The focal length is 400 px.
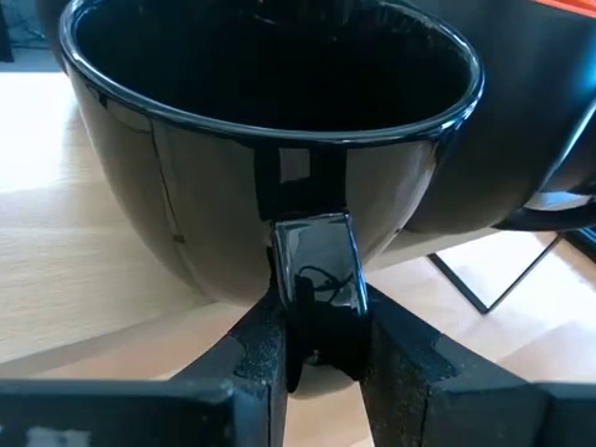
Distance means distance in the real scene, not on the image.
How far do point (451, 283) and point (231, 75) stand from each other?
333mm

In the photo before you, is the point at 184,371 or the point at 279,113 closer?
the point at 184,371

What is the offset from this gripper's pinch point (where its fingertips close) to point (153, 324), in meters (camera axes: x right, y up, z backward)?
(-0.055, -0.014, -0.026)

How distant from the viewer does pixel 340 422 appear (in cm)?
27.8

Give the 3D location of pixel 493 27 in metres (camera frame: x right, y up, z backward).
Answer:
(0.065, 0.065, -0.136)

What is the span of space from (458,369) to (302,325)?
0.107 feet

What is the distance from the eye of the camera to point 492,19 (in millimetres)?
135

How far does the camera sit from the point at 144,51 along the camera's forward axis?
0.437ft

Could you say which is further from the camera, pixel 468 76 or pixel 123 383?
pixel 468 76

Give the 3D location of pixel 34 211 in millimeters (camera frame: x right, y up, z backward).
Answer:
(-107, 5, -158)

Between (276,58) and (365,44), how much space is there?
0.114ft

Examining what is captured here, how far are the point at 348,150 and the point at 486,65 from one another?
89 millimetres

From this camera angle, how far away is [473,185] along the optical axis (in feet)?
0.554

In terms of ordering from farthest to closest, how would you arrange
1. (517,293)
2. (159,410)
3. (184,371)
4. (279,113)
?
1. (517,293)
2. (279,113)
3. (184,371)
4. (159,410)

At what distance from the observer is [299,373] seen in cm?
8.5

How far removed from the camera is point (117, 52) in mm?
122

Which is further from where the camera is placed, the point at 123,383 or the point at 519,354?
the point at 519,354

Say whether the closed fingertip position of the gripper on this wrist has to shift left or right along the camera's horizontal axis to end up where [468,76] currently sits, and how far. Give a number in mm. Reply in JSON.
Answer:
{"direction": "right", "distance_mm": 43}

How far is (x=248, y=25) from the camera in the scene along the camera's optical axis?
0.495 ft

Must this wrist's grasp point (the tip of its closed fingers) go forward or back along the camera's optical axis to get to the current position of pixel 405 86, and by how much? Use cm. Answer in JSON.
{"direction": "forward", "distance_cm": 3.3}

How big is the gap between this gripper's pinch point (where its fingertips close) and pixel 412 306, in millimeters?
289

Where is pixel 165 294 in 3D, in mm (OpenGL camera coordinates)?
(-48, -26, -145)

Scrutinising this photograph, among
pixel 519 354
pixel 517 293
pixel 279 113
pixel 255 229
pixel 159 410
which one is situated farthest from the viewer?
pixel 517 293

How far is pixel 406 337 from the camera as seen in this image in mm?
74

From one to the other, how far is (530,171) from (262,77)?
11.5 centimetres

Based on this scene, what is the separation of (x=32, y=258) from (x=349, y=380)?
12.2cm

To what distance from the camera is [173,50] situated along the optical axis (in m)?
0.143
